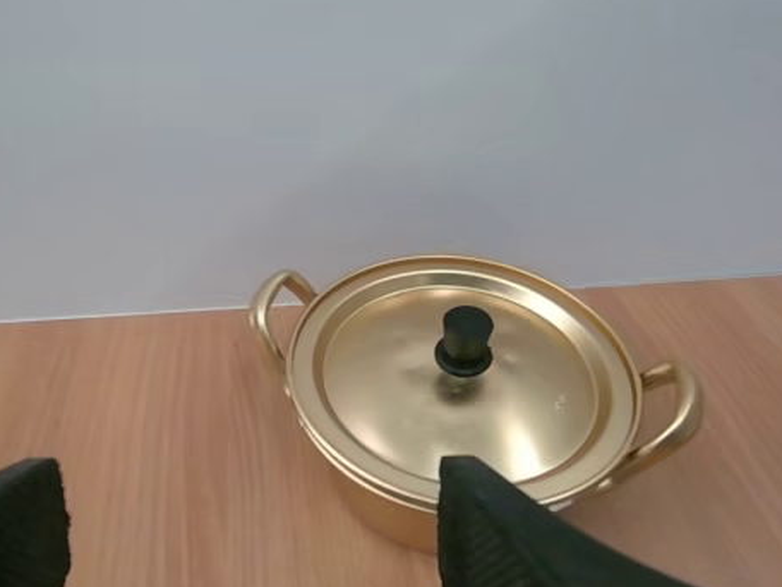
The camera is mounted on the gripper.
Measure the width of the knob from the image. -> roughly 2.3 centimeters
How long is the knob? -> roughly 3.4 centimeters
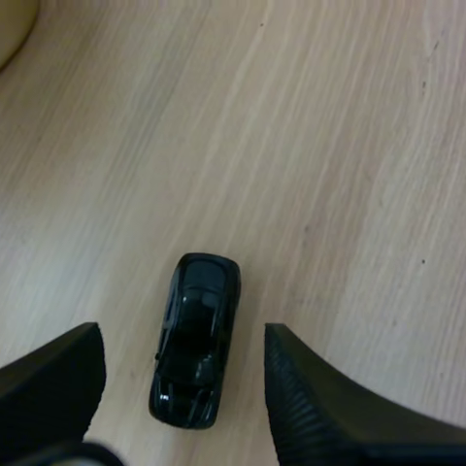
Measure the width of the black toy car from the image. -> roughly 2.7 centimeters
How long is the black toy car? -> roughly 6.5 centimeters
